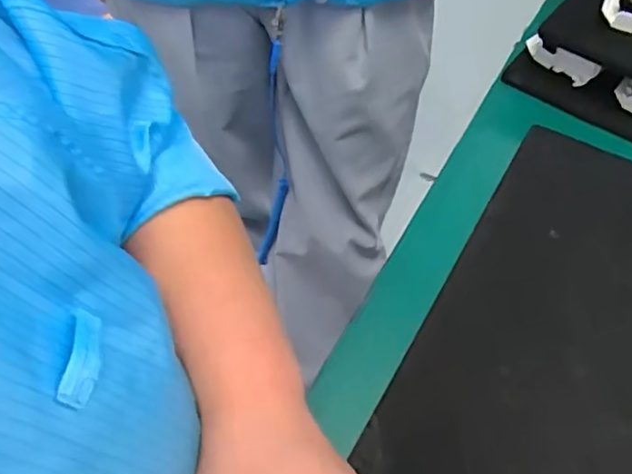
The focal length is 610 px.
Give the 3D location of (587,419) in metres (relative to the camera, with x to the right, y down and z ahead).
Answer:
(0.168, 0.113, 0.368)

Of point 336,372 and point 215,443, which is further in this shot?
point 336,372

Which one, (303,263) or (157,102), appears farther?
(303,263)

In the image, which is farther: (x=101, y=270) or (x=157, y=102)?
(x=157, y=102)

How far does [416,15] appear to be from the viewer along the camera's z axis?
637mm

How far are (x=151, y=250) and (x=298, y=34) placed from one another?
325 millimetres

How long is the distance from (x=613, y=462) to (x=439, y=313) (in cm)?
13.6

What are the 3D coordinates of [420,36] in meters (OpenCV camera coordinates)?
(0.117, -0.224, 0.661)

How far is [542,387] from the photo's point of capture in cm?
38.0

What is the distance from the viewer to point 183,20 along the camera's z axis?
61.3 centimetres

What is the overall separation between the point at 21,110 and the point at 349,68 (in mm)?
422

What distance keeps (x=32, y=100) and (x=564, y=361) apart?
33.4cm

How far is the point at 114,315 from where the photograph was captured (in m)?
0.26

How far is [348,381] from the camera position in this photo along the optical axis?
416 millimetres

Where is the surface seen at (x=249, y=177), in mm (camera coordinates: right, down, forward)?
(-92, -84, 862)

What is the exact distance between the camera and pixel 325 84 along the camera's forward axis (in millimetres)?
618

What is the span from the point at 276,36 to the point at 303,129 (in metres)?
0.16

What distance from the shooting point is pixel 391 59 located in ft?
2.08

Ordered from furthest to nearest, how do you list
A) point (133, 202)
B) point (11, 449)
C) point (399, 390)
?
point (399, 390) → point (133, 202) → point (11, 449)

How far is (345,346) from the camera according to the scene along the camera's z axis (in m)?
0.42

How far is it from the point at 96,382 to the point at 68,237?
55mm

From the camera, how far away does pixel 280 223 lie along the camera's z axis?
2.789 feet

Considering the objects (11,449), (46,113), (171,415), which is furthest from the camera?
(171,415)
